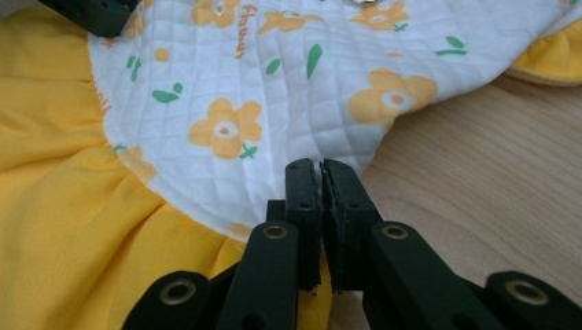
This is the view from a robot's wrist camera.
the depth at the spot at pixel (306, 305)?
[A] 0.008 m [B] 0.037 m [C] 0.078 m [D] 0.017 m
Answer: C
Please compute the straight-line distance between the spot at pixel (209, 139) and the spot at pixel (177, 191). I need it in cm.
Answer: 2.0 cm
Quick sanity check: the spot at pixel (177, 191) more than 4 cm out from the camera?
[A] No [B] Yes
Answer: B
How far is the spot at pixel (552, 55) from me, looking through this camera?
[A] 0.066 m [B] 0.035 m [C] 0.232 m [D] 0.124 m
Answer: D
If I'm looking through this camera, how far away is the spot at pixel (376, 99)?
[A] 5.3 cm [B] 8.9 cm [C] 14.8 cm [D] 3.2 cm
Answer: B
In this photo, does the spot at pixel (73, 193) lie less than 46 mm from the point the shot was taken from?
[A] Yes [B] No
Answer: B
